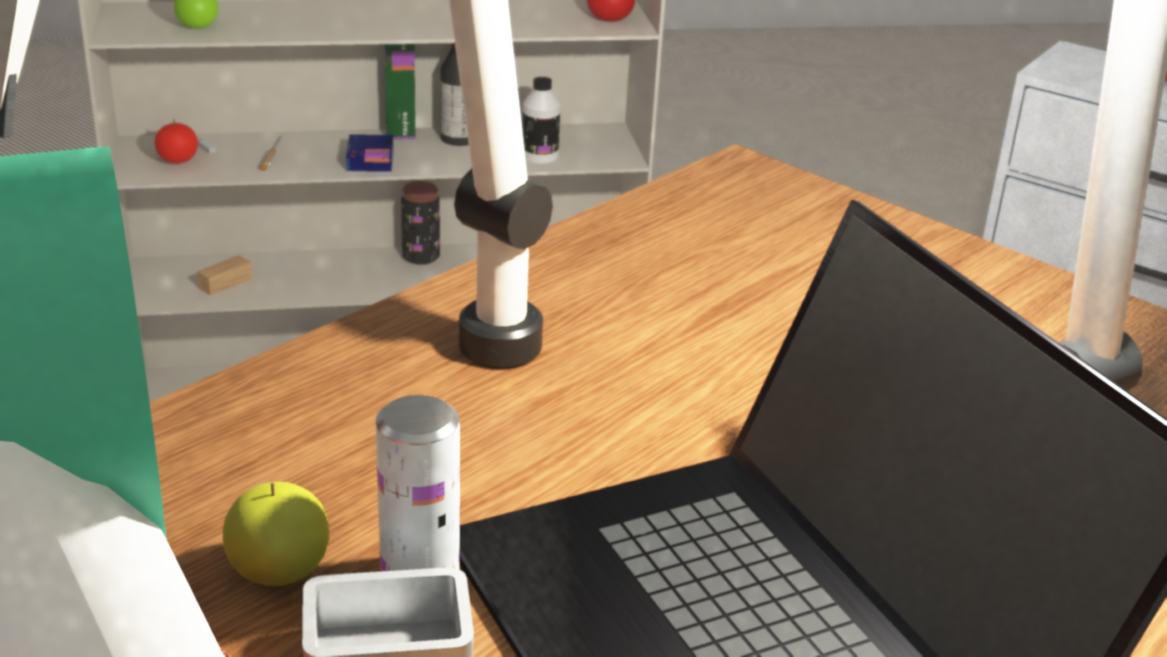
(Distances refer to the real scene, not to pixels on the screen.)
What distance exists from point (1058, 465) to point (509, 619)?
1.166 feet

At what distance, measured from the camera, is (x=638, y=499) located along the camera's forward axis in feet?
3.489

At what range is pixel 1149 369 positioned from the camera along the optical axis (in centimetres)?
127.6

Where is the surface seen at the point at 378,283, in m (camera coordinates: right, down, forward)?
(-0.345, -0.075, 2.455)

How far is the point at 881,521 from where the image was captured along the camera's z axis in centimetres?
98.0

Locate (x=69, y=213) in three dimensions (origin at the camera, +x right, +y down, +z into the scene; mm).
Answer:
(-113, -25, 321)

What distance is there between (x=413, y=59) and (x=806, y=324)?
1.426 metres

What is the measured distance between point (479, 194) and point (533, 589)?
13.48 inches

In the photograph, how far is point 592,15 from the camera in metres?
2.322

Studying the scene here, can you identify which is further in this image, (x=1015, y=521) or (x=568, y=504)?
(x=568, y=504)

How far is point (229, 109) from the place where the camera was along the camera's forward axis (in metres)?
2.391

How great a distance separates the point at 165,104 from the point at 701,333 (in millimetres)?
1378

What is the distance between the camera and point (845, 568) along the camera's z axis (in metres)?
1.002

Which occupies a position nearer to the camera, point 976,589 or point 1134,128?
point 976,589

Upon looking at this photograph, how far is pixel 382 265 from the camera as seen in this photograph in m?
2.511

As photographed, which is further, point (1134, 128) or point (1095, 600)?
point (1134, 128)

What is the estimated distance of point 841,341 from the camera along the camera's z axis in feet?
3.393
